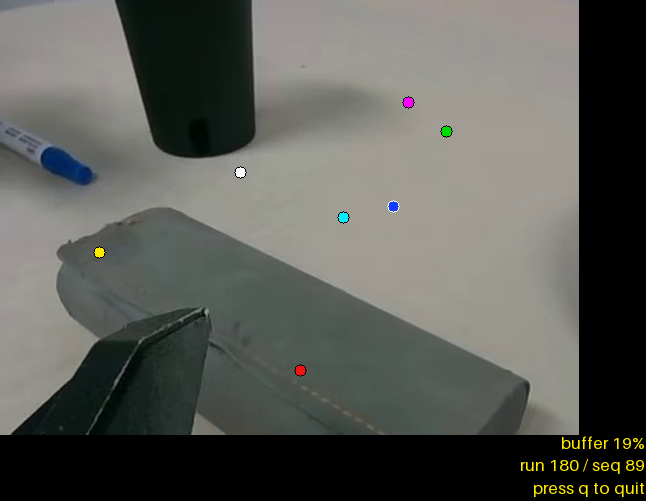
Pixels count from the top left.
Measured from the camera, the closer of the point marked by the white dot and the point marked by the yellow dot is the point marked by the yellow dot.
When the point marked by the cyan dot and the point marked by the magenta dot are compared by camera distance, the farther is the point marked by the magenta dot.
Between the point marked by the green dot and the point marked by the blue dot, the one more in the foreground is the point marked by the blue dot.
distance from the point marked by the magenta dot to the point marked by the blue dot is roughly 138mm
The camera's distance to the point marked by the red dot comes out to 151mm.
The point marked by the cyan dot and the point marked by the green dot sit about 115mm from each other.
